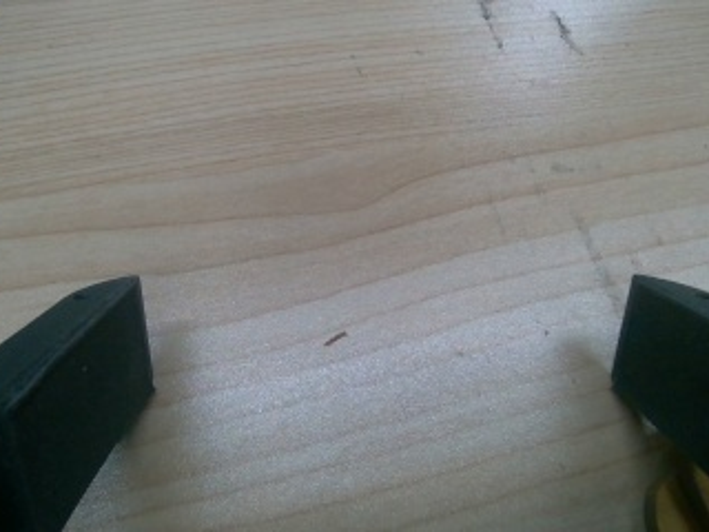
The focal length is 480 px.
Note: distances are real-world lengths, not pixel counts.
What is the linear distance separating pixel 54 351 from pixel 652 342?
0.09 metres

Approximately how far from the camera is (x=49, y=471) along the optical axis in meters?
0.06

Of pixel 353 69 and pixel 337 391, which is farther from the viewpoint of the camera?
pixel 353 69

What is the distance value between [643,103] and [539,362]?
8.3cm

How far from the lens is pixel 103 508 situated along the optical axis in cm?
8.6

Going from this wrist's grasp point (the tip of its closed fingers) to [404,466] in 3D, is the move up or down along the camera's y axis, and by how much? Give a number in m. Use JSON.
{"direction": "down", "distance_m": 0.031}

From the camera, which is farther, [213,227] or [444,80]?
[444,80]

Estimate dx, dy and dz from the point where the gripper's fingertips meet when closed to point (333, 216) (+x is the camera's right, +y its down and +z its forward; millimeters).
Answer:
(-9, -19, 1)

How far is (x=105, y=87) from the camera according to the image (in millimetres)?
131

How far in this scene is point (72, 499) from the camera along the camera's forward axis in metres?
0.06

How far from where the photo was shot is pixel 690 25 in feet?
0.49

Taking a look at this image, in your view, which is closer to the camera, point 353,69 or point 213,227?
point 213,227

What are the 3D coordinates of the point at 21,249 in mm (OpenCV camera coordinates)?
(-78, -4, 108)

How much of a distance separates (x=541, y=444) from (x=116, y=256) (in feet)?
0.33

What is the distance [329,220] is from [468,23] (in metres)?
0.08

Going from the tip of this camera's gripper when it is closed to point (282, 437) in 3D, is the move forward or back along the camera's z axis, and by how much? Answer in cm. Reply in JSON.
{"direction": "back", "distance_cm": 2.1}

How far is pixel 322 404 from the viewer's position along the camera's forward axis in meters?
0.10

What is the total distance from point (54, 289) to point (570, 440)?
0.11 m

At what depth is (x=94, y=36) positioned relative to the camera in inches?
5.52

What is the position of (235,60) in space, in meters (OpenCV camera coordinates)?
(-0.034, -0.059, 0.137)

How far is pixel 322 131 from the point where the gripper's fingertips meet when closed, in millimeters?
46

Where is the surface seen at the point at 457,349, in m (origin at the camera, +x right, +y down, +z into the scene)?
(0.021, 0.017, 0.101)

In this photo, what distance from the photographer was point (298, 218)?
0.375ft

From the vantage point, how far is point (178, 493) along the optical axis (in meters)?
0.09

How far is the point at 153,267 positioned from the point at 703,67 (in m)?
0.16
